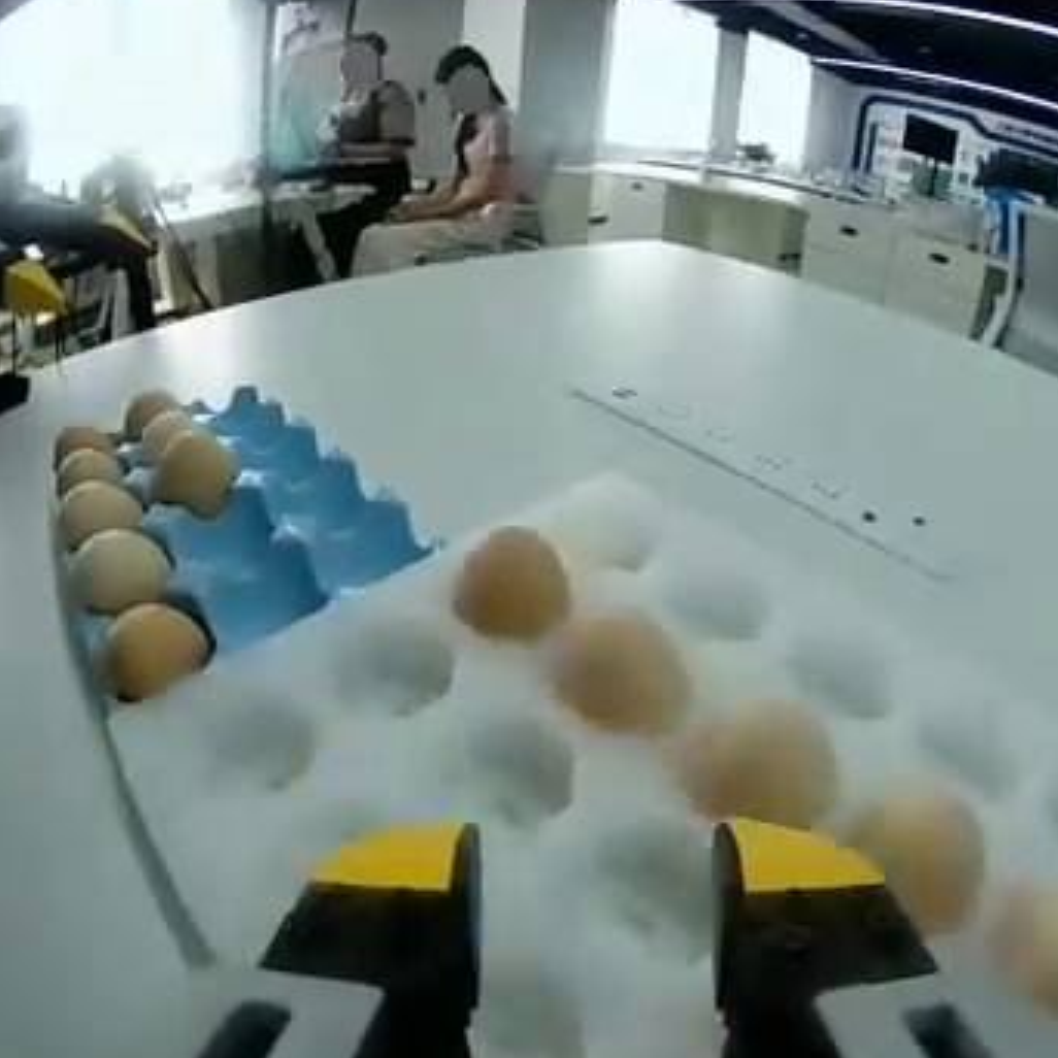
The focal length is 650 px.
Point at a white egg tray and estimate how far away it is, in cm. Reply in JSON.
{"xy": [378, 716], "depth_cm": 17.8}
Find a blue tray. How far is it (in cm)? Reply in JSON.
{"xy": [301, 539], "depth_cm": 23.6}
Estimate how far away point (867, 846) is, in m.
0.139
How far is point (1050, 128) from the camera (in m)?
4.948
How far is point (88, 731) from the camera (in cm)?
18.3
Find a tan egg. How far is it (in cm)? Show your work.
Position in the image: (508, 595)
Edge pixels: (474, 628), (553, 549)
Apparent size = sqrt((553 - 474)**2 + (628 - 549)**2) = 112 px
Real size ~ 3.7 cm
Depth = focal length * real size / apparent size = 650 * 3.7 / 112 = 21.5 cm
